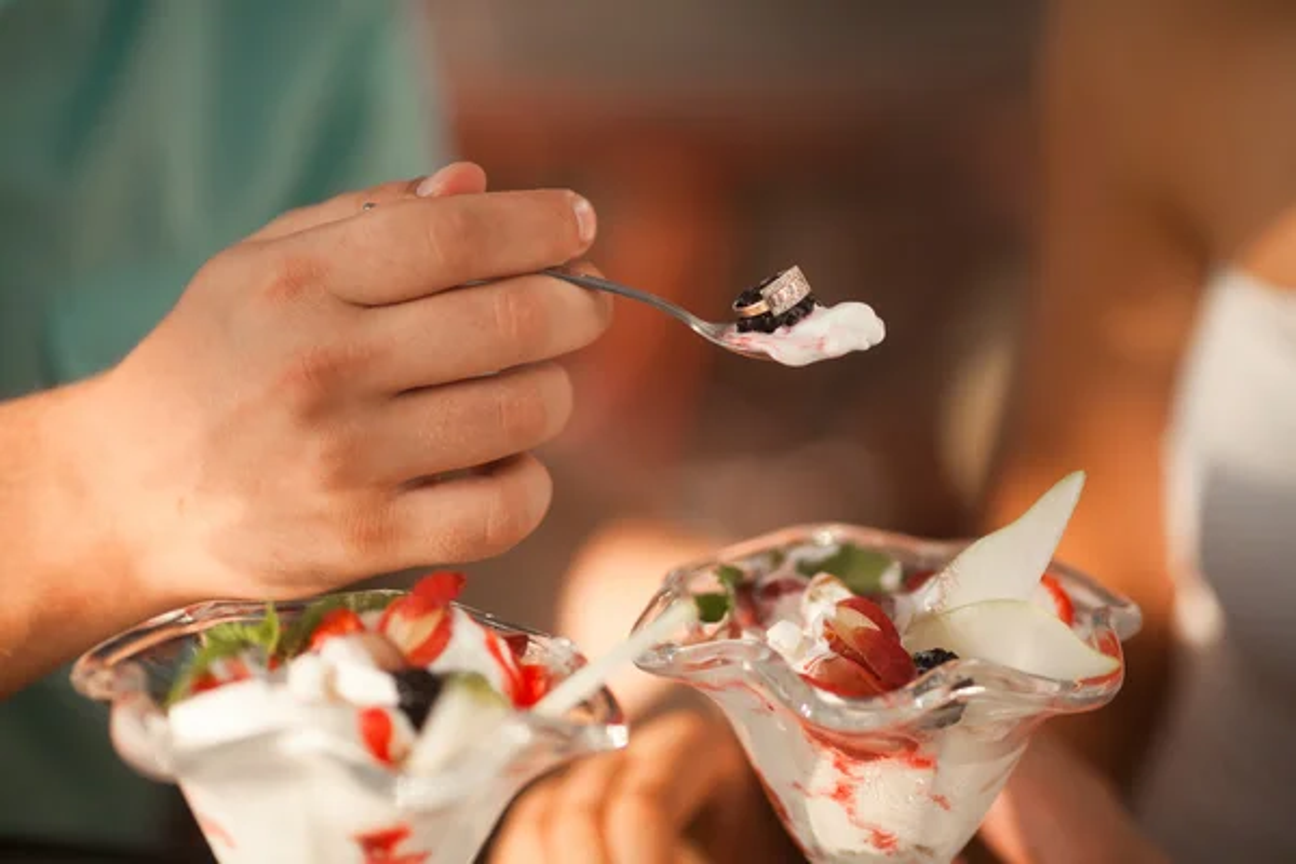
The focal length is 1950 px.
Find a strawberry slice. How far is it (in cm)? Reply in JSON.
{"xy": [869, 642], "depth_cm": 53.3}
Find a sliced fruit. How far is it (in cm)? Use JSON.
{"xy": [1011, 640], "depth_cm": 53.7}
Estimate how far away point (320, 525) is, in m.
0.57
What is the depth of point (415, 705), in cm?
49.5
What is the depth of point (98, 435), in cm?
58.2
